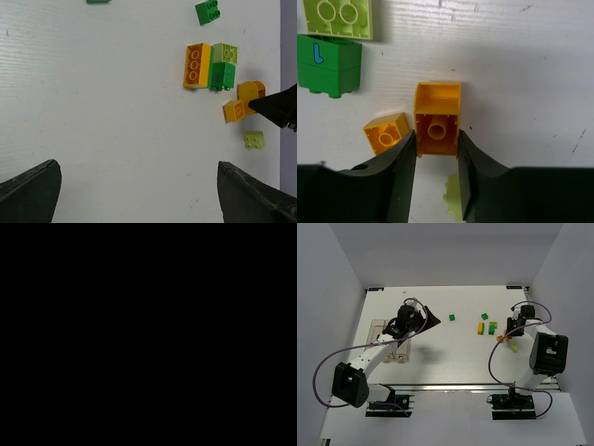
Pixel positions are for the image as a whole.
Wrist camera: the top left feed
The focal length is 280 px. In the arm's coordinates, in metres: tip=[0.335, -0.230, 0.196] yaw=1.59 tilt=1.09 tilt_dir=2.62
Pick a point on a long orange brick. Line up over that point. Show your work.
Long orange brick: pixel (197, 65)
Going straight down, the gripper lands at: (16, 149)
Error right in the image ≈ 0.250 m
Error up in the image ≈ 0.116 m
Image right, in the arm's axes = (cos(yaw), sin(yaw)) = (cos(1.59), sin(1.59)) = (-0.019, 1.000)
Image up, in the arm's axes = (-sin(yaw), cos(yaw)) = (-1.000, -0.019)
Move = error right * image right + error up * image up = 0.250 * (-0.019, 1.000) + 0.116 * (-1.000, -0.019) = (-0.121, 0.248) m
New position = tip + move = (0.335, -0.230) + (-0.121, 0.248) = (0.214, 0.018) m
Distance to move = sqrt((-0.121)^2 + 0.248^2) = 0.276 m
Lined up to begin with (within 0.02 m)? 0.276 >= 0.02, so no
